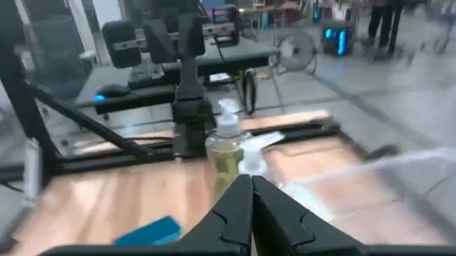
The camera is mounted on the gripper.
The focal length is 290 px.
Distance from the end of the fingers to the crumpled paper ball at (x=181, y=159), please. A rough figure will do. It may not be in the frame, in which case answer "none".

none

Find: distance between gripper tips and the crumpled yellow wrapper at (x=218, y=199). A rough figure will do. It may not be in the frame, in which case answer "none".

none

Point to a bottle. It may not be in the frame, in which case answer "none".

(x=228, y=145)

